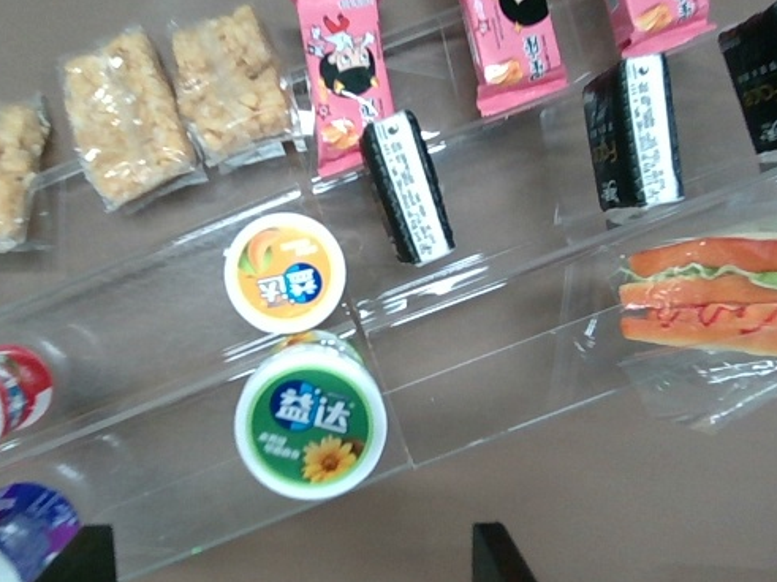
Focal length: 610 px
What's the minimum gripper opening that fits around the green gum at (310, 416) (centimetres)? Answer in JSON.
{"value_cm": 5.5}

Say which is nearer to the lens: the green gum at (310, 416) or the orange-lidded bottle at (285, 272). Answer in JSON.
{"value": "green gum"}

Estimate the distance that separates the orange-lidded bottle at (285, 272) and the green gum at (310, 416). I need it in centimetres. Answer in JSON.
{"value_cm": 8.1}

